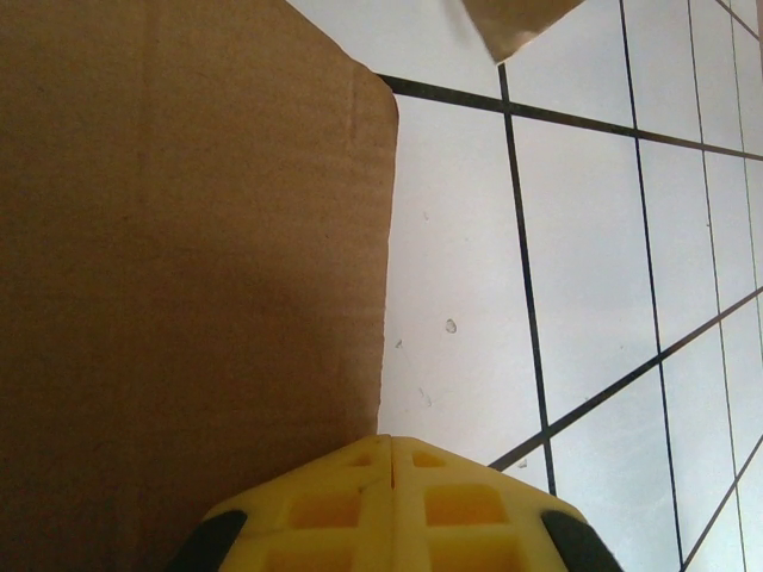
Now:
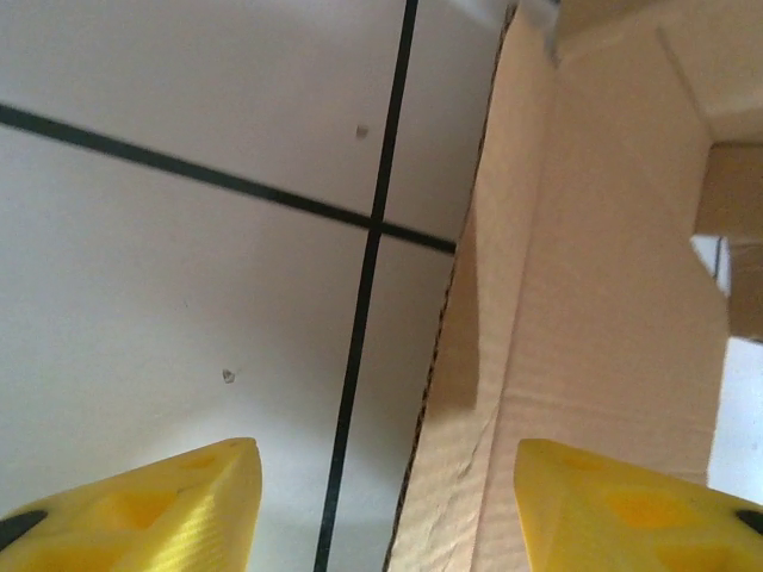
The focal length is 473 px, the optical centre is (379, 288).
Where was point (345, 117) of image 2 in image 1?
out of view
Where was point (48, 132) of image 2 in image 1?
out of view
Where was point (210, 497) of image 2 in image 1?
on the gripper
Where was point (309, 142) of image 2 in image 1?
out of view
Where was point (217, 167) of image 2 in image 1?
out of view
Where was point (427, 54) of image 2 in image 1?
out of view
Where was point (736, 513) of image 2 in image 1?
on the gripper
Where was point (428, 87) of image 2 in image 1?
out of view
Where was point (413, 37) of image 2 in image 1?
out of view
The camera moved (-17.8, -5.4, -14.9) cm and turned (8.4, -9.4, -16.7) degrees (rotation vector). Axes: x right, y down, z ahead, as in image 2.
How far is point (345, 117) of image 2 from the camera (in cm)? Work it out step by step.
In image 1: out of view, so can't triangulate
Depth ≈ 12.5 cm
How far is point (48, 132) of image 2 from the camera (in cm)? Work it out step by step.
In image 1: out of view, so can't triangulate
Depth ≈ 9.1 cm
